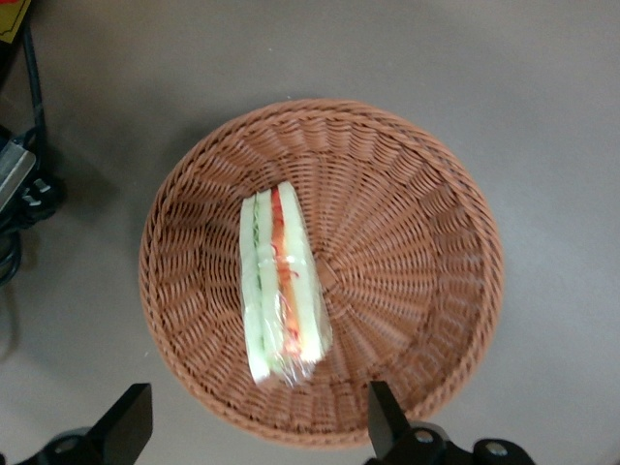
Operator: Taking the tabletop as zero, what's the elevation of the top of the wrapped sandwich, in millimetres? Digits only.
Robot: 126
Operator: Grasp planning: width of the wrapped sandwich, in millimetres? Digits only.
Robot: 54
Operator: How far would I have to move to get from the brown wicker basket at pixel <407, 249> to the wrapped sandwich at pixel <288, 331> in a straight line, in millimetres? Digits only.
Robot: 143
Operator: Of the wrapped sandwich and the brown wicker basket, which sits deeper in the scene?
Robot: brown wicker basket
